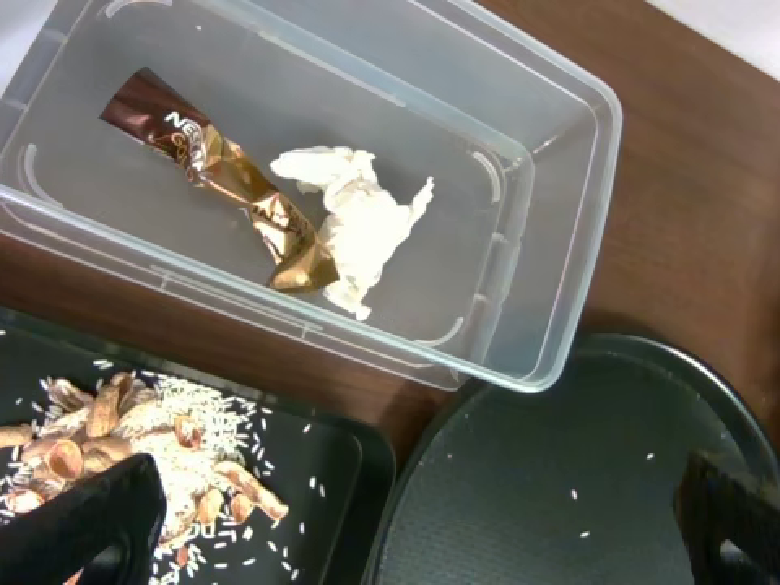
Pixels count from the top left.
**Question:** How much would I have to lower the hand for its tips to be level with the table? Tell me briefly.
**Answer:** The fingertips are 24.2 centimetres off the table.

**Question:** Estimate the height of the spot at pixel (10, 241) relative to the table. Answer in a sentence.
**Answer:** Measured up from the table, the spot at pixel (10, 241) is at 0.0 centimetres.

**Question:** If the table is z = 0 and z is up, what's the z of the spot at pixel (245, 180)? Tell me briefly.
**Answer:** The spot at pixel (245, 180) is 2.7 centimetres above the table.

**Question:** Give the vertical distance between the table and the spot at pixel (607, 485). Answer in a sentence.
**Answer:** Measured up from the table, the spot at pixel (607, 485) is at 0.0 centimetres.

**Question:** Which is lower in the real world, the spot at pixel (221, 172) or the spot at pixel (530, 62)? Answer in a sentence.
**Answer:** Of the spot at pixel (221, 172) and the spot at pixel (530, 62), the spot at pixel (221, 172) is lower.

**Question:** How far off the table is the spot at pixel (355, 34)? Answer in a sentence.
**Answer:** Relative to the table, the height of the spot at pixel (355, 34) is 3.3 centimetres.

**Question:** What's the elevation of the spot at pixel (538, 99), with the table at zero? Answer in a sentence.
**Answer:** Measured up from the table, the spot at pixel (538, 99) is at 6.8 centimetres.

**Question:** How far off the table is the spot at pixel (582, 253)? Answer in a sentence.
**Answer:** Relative to the table, the height of the spot at pixel (582, 253) is 10.4 centimetres.

